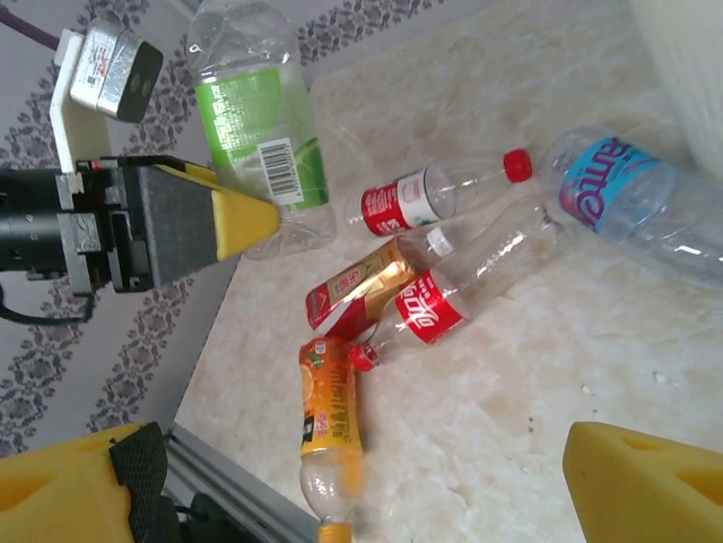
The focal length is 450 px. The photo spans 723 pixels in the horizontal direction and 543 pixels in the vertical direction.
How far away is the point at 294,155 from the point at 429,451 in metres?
0.309

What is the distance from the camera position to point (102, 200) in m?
0.220

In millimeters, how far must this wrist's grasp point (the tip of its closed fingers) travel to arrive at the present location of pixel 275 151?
175

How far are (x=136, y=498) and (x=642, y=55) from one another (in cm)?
54.2

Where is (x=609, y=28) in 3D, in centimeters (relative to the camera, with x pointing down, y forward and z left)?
(-26.6, 47.3, -26.7)

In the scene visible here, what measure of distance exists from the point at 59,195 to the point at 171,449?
616 millimetres

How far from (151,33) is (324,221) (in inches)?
27.79

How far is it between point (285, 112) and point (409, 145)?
418 mm

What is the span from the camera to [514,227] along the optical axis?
402 millimetres

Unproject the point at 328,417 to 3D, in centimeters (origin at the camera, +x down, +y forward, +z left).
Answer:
(14.1, 44.1, 3.3)

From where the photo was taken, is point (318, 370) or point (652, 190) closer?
point (652, 190)

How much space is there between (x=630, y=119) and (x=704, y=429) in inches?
11.04

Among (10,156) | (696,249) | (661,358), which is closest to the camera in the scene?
(696,249)

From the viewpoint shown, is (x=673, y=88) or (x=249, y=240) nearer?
(x=249, y=240)

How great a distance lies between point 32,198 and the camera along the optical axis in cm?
22.2

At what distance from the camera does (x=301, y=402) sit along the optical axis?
1.820ft

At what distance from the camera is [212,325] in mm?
846

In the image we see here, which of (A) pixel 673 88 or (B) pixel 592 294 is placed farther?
(B) pixel 592 294

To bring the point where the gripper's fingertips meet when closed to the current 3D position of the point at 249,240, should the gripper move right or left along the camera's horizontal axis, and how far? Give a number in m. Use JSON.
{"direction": "left", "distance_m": 0.059}

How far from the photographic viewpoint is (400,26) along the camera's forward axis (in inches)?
27.93

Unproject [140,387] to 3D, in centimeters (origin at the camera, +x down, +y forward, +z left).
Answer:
(19.0, 75.6, 37.9)

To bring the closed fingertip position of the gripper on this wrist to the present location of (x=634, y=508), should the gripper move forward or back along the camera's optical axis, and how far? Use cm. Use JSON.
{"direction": "back", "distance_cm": 2.2}

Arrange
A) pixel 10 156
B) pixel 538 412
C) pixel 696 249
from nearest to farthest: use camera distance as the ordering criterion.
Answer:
pixel 696 249, pixel 538 412, pixel 10 156

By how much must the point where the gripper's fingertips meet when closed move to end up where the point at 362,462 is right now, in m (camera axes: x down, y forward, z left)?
(0.151, 0.352, 0.000)

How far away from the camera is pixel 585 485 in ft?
0.282

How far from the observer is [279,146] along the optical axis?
22.9 cm

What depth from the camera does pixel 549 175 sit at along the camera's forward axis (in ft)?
1.251
